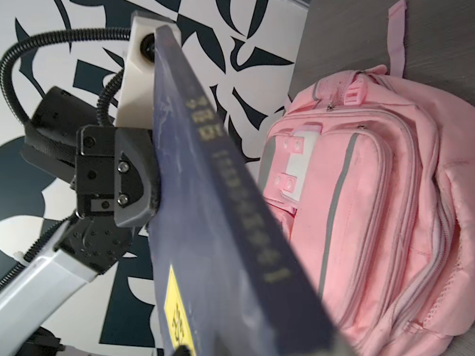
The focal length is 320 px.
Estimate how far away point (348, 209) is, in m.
0.33
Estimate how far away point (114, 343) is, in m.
0.77
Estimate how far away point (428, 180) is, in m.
0.27
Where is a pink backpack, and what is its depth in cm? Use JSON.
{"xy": [380, 178], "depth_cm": 30.2}
